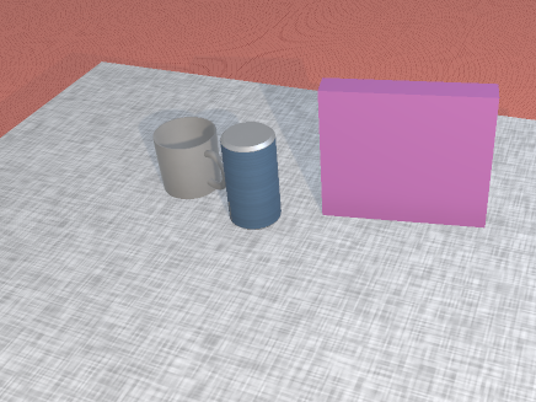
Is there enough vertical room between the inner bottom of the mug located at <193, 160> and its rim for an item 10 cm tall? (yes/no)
No
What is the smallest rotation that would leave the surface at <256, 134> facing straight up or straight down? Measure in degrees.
About 0°
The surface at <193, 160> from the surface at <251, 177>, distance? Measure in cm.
About 11 cm
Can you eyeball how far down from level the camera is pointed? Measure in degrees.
About 36°
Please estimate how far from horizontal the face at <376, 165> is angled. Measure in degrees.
About 90°
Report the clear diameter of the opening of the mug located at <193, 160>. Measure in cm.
About 8 cm
